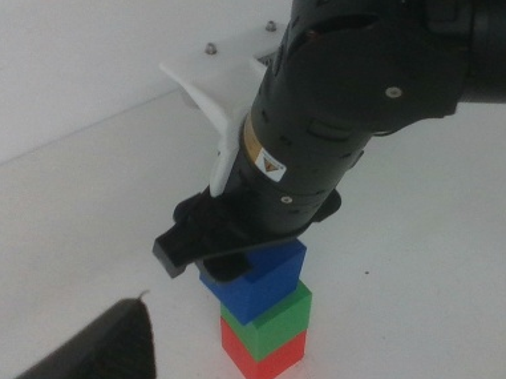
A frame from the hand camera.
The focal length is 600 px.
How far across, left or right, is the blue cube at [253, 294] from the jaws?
Left 5 centimeters
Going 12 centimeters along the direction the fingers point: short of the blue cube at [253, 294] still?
Yes
